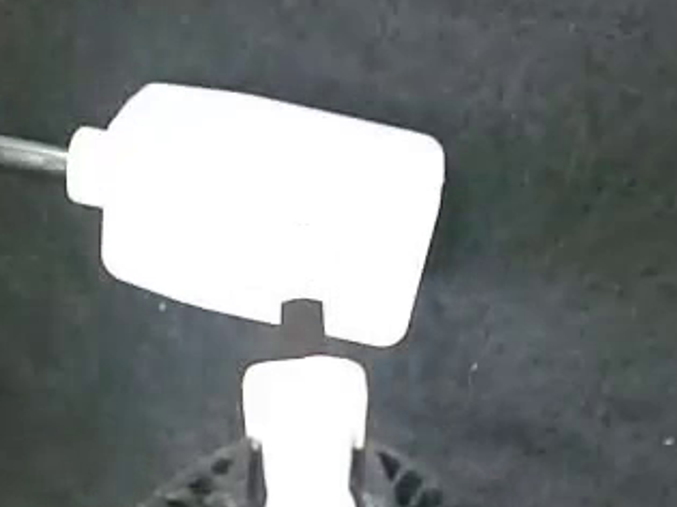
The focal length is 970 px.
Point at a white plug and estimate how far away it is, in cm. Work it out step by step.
Position in the image: (241, 203)
Edges: (69, 167), (428, 246)
Apparent span = sqrt((428 - 69)**2 + (246 - 167)**2) = 368 px
True span ~ 5.7 cm
Depth = focal length * true span / apparent span = 970 * 5.7 / 368 = 15.0 cm
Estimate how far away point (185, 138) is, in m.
0.143
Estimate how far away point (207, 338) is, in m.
0.175
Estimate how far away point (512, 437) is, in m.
0.184
